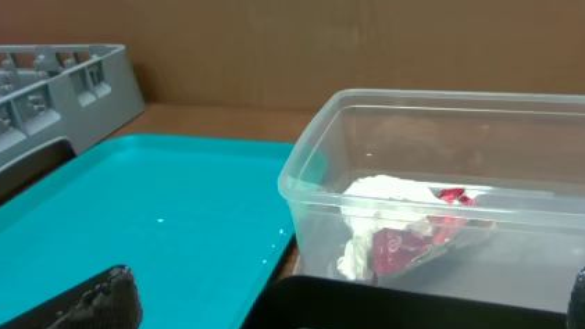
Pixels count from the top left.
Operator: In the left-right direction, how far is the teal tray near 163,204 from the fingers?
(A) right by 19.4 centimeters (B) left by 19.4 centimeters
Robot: B
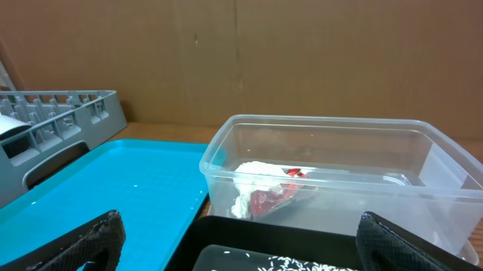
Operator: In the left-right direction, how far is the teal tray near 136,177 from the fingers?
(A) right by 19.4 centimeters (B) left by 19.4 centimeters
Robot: B
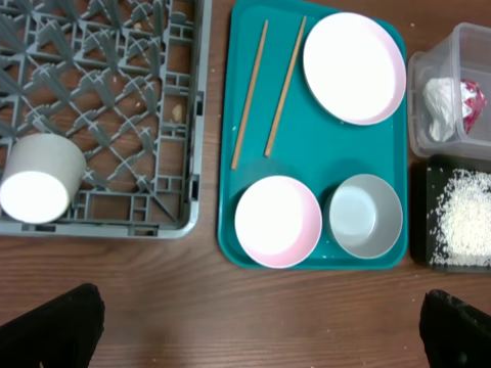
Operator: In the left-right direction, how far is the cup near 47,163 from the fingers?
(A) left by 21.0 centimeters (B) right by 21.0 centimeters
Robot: A
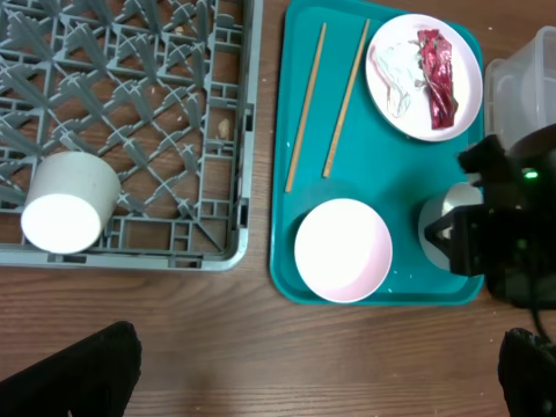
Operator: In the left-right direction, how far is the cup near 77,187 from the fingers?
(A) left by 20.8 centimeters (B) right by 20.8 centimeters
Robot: A
